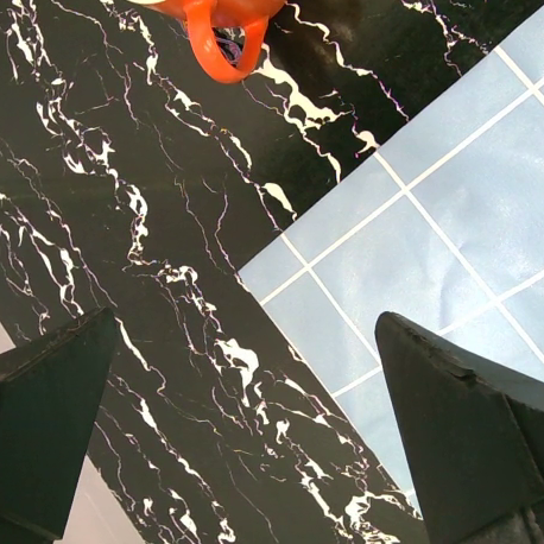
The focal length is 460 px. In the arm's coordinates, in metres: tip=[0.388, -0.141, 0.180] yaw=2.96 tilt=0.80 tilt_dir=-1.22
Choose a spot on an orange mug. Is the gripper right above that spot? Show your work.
Orange mug: pixel (210, 0)
Where the gripper would land: (368, 248)
Error right in the picture ~ -0.062 m
Error up in the picture ~ 0.128 m
Picture right, in the arm's axes = (cos(yaw), sin(yaw)) = (cos(2.96), sin(2.96)) = (-0.984, 0.181)
Picture up, in the arm's axes = (-sin(yaw), cos(yaw)) = (-0.181, -0.984)
Move = error right * picture right + error up * picture up = -0.062 * (-0.984, 0.181) + 0.128 * (-0.181, -0.984) = (0.038, -0.137) m
Goal = tip + move = (0.388, -0.141) + (0.038, -0.137) = (0.426, -0.278) m
Distance to move = sqrt(0.038**2 + (-0.137)**2) = 0.142 m
Lined up (within 0.02 m)? 0.142 >= 0.02, so no
